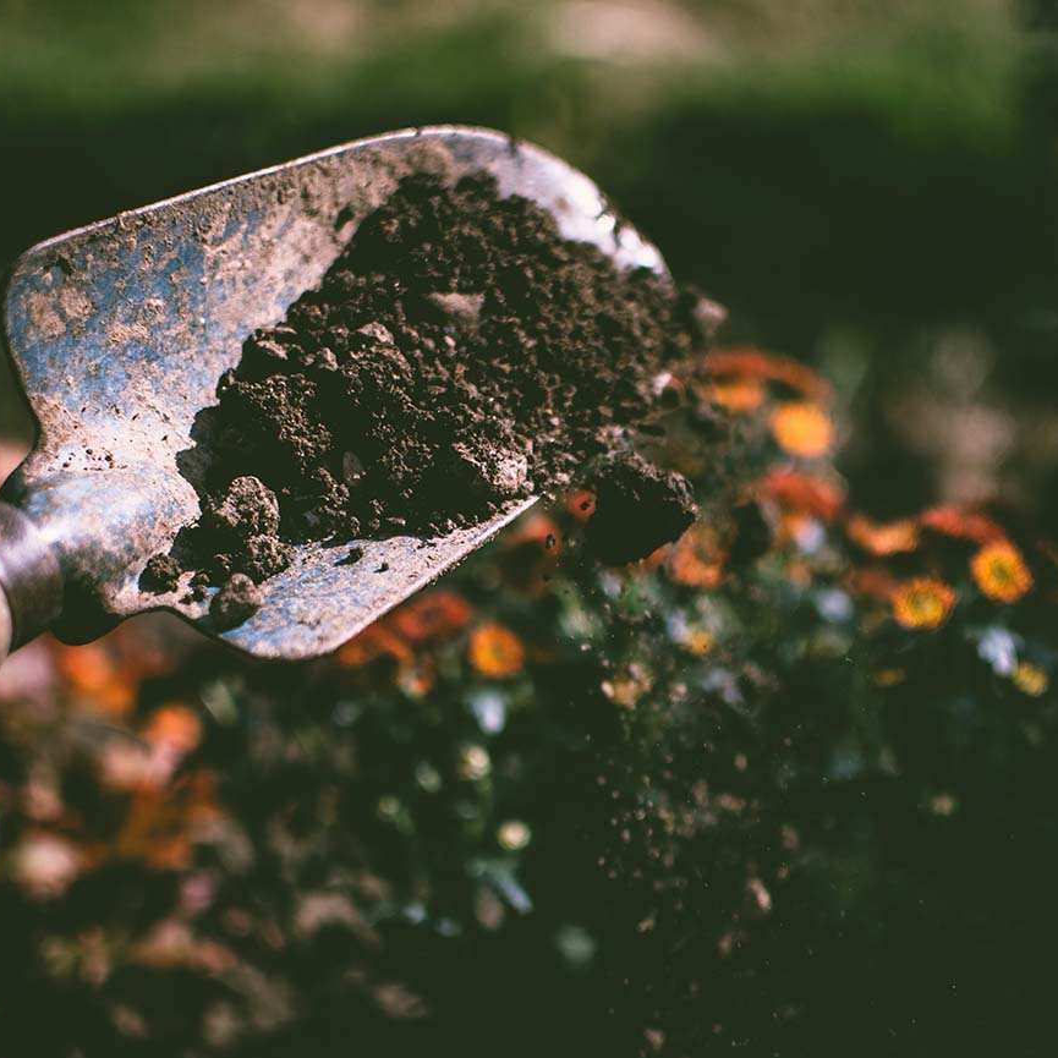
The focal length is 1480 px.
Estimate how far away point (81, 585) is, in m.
0.31
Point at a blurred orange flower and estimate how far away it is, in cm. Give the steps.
Location: (763, 372)
Edges: (706, 358), (829, 385)
Apparent size = √((829 − 706)² + (385 − 358)²) = 126 px
Physical size ≈ 3.7 cm
Distance = focal length × physical size ÷ apparent size = 1480 × 3.7 ÷ 126 = 43.5 cm
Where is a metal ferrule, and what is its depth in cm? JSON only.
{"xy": [14, 564], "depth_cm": 28.8}
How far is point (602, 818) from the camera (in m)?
0.35
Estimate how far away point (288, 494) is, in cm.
35.1
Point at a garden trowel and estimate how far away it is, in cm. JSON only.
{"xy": [146, 396], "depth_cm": 35.3}
